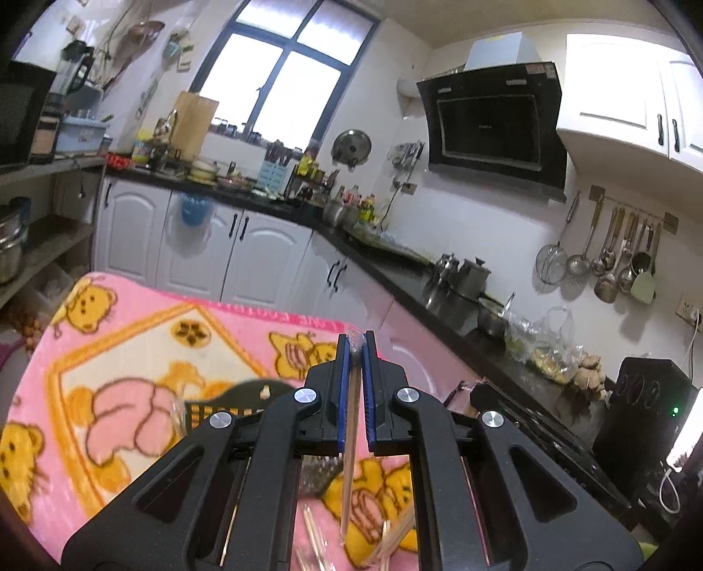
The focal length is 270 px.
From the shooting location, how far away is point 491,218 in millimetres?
1169

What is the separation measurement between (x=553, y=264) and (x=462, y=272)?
15.93 inches

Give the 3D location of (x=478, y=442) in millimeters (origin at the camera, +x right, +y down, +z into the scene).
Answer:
(37, 47, 61)

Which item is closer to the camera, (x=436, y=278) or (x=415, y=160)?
(x=436, y=278)

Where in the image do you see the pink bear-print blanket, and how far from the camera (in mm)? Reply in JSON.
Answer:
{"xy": [132, 352], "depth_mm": 346}

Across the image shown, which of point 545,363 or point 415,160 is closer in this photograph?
point 545,363

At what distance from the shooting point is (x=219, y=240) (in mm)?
1297

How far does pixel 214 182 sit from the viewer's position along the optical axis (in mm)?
1392

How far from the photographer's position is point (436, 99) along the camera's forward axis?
120.5cm

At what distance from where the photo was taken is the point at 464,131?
1158mm

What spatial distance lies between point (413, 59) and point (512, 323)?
7.865 feet

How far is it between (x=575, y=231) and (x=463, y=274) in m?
0.534

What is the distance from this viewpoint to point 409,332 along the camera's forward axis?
748mm

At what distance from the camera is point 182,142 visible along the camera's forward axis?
135.4cm

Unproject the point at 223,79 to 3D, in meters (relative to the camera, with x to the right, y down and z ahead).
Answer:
(-0.923, -1.456, 1.398)

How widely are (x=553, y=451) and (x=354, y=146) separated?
208.8 centimetres

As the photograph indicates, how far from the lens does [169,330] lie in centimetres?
44.9

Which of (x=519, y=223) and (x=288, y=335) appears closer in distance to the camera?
(x=288, y=335)
